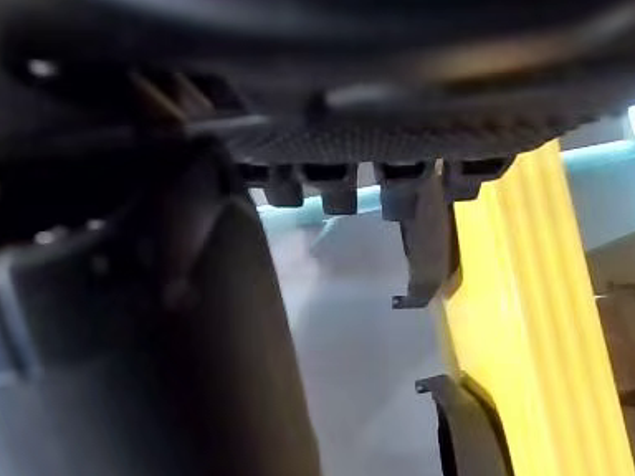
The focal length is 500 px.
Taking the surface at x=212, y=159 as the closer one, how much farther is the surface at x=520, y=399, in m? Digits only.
0.219
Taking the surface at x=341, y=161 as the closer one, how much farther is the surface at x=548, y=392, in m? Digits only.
0.180
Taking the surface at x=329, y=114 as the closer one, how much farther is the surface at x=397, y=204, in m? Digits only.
0.064
